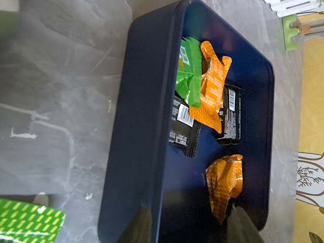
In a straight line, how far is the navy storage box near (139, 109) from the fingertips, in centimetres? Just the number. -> 8.1
